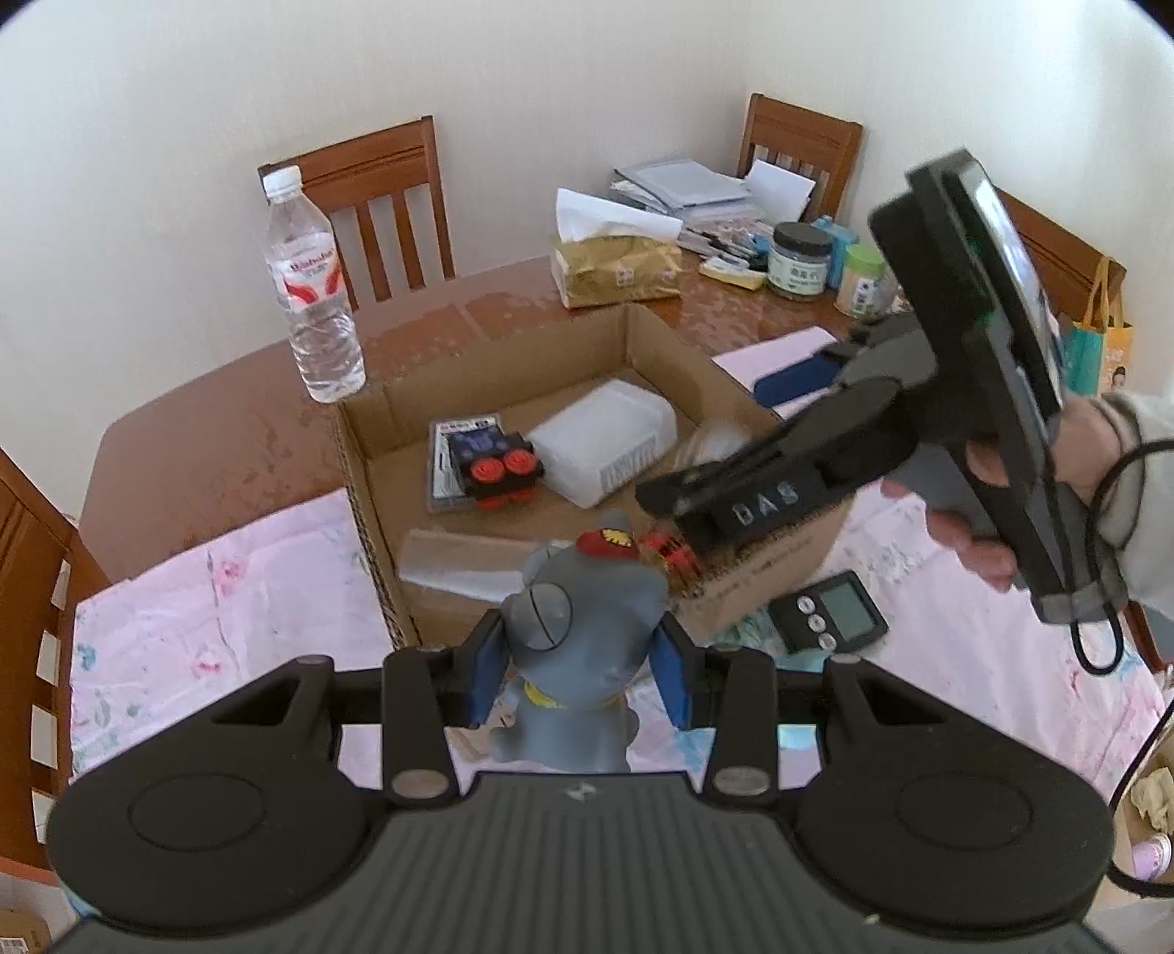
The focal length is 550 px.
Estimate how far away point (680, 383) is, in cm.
40.7
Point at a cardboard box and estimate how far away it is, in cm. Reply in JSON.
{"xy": [527, 376], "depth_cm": 42.3}
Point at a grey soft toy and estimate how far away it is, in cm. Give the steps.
Position in the image: (580, 624)
Opposite edges: (506, 636), (644, 658)
Apparent span = sqrt((644 - 506)**2 + (658 - 636)**2) = 140 px
True span ~ 3.4 cm
Depth = focal length * true span / apparent span = 550 * 3.4 / 140 = 13.4 cm
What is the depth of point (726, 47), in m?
1.117
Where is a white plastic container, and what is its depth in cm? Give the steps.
Position in the image: (621, 428)
Opposite edges: (544, 480), (663, 398)
Apparent span = sqrt((663 - 544)**2 + (480 - 398)**2) = 145 px
True span ~ 9.5 cm
Depth = focal length * true span / apparent span = 550 * 9.5 / 145 = 36.0 cm
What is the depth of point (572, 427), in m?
0.347
